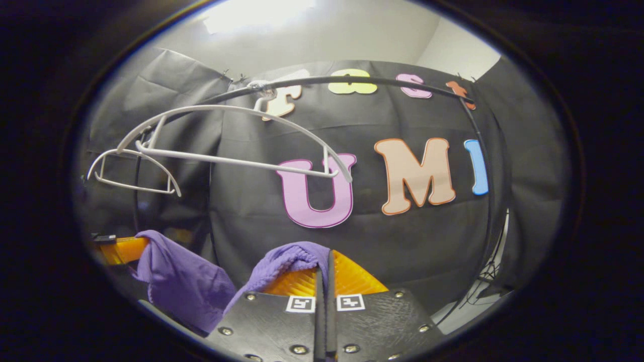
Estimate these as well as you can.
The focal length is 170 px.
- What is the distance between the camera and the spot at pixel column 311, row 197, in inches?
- 23.1 in
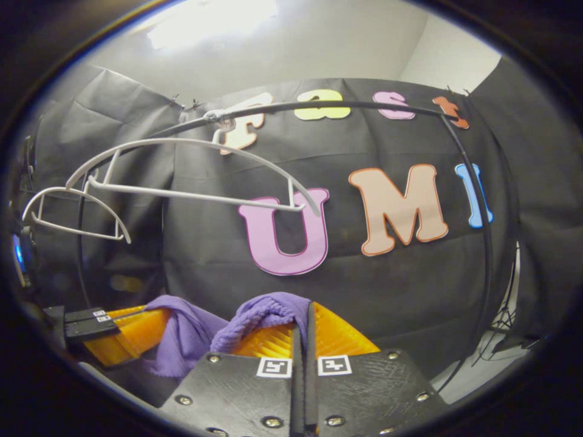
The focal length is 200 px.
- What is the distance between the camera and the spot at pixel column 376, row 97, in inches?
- 27.5 in
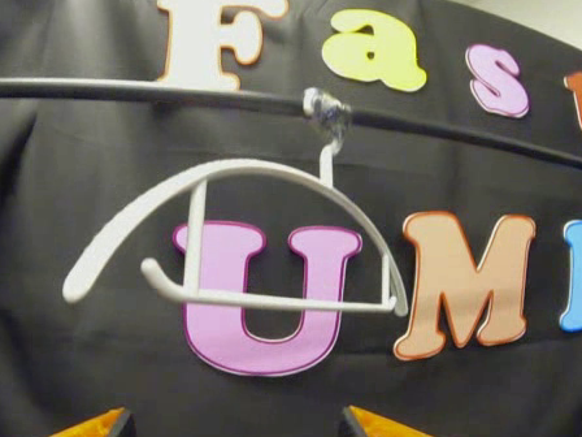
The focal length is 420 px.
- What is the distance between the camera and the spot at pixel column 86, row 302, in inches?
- 22.0 in
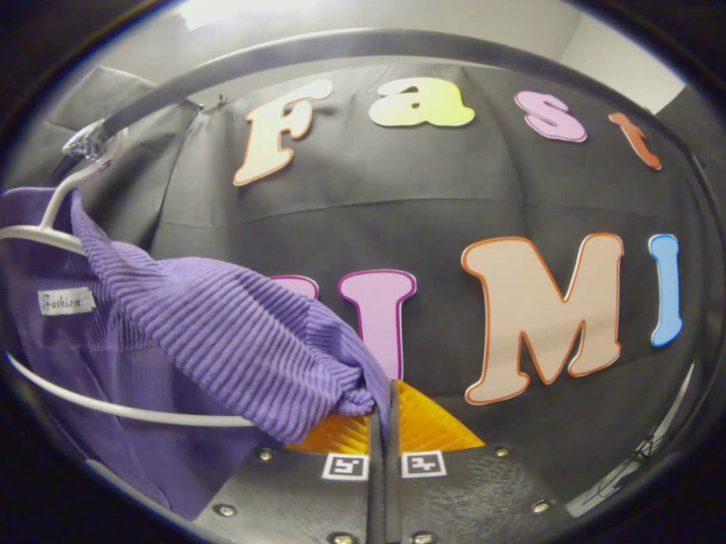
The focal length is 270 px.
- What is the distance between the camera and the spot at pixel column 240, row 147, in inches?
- 20.8 in
